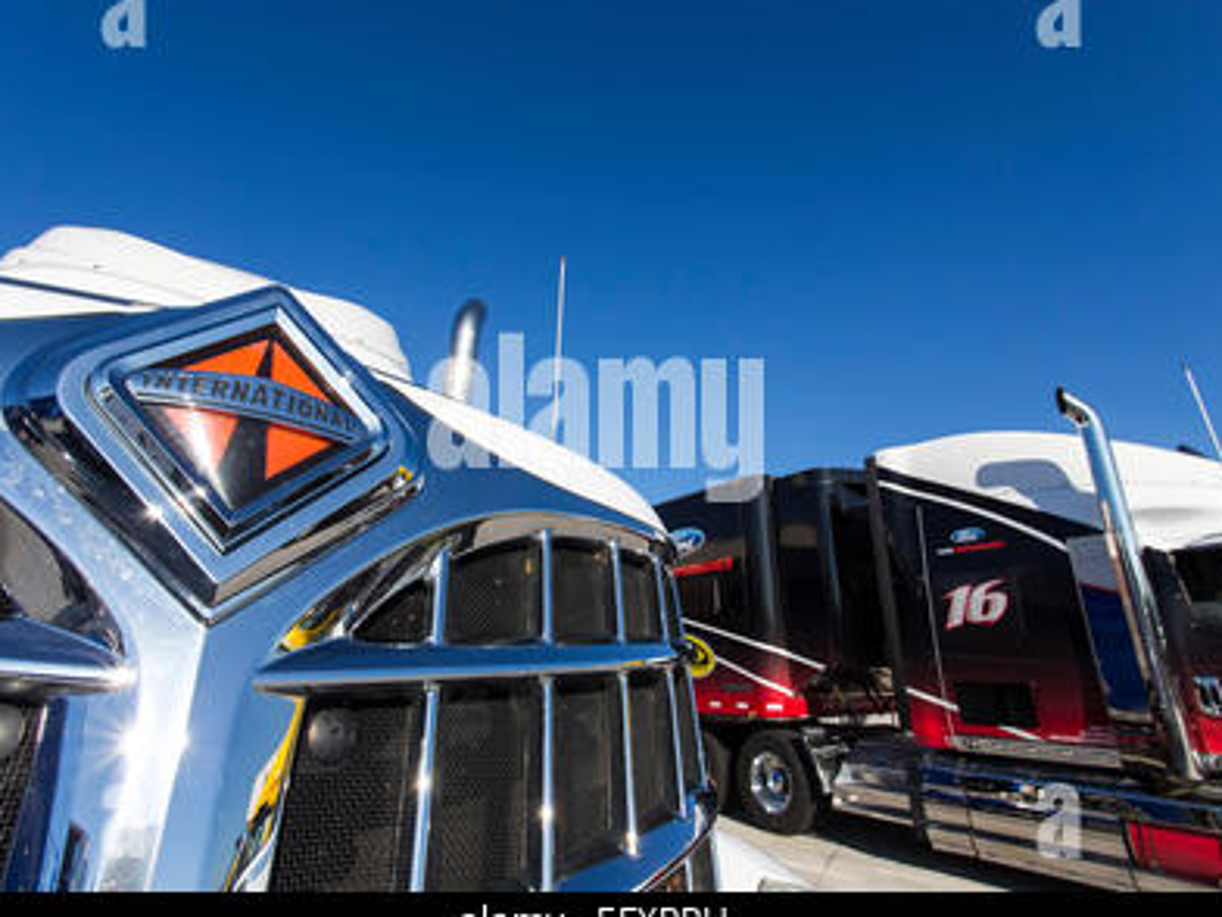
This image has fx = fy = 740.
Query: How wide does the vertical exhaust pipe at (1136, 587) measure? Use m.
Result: Approximately 0.168 m
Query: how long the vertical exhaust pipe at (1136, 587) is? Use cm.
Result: Approximately 240.9 cm
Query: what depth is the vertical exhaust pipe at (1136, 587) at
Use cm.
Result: Approximately 433.9 cm
